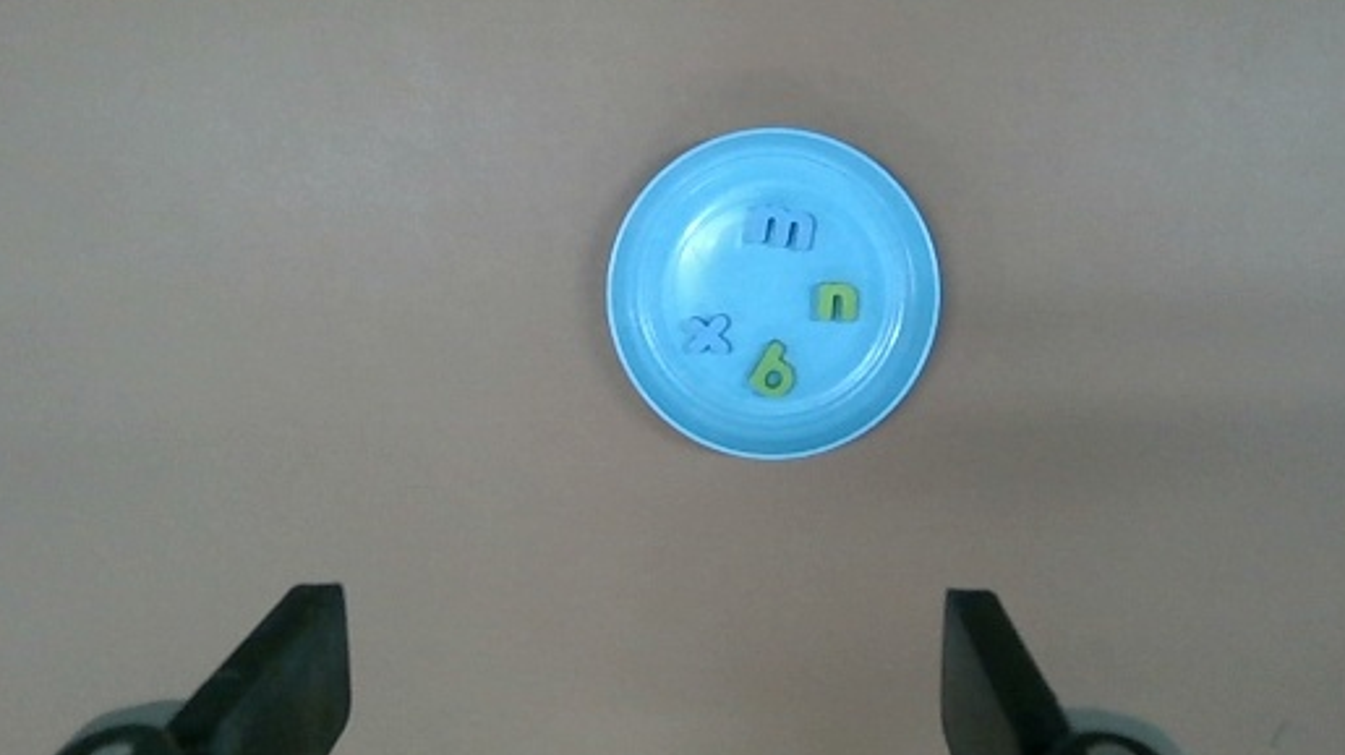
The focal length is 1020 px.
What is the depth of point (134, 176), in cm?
63.8
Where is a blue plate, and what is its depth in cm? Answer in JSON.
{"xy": [771, 273], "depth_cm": 62.9}
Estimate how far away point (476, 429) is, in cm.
64.2
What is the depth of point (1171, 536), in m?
0.639
